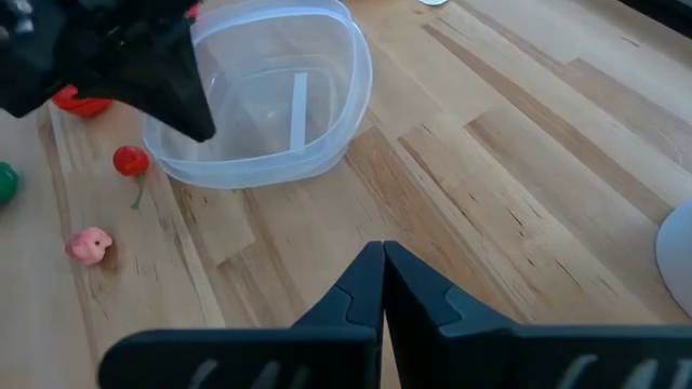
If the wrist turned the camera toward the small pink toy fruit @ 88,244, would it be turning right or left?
left
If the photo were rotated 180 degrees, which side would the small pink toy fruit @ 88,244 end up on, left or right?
right
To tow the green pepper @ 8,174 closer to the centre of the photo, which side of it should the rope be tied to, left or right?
right
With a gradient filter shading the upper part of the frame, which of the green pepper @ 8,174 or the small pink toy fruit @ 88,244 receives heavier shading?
the green pepper
